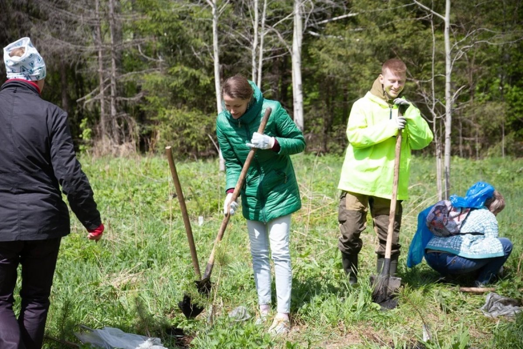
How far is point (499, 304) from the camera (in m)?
3.713
